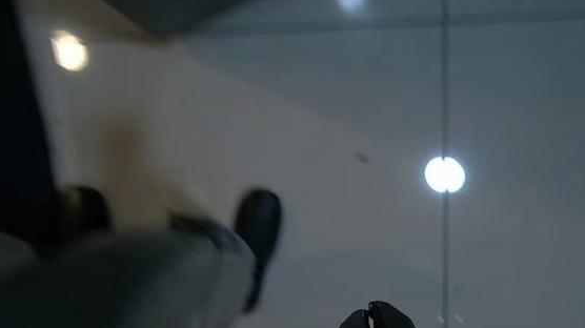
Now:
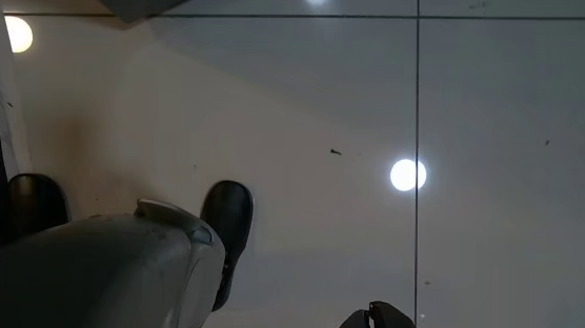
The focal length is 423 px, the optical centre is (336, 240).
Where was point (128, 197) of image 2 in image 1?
[167, 205]
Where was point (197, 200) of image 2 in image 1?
[229, 207]
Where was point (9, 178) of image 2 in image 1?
[58, 189]
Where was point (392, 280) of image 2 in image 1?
[423, 284]
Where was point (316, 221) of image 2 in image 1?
[345, 226]
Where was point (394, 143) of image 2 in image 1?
[423, 148]
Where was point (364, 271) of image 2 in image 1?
[394, 276]
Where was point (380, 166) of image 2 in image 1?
[410, 171]
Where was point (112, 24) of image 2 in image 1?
[151, 43]
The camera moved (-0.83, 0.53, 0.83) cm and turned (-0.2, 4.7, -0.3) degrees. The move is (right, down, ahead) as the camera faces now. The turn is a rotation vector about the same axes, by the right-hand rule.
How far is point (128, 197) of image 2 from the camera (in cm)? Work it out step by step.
Same point in image 1: (167, 205)
Lens distortion: small
With the camera's turn undone = (167, 205) rotated by (0.2, -4.7, 0.3) degrees = (125, 201)
Shift in y = 201 - 197 = 4 px, too small to triangulate
Depth by eye ≈ 61.4 cm
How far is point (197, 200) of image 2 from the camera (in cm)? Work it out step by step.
Same point in image 1: (229, 207)
Lens distortion: small
With the camera's turn undone = (229, 207) rotated by (0.2, -4.7, 0.3) degrees = (191, 204)
Shift in x = 191 - 197 = -6 px, too small to triangulate
Depth by eye ≈ 62.2 cm
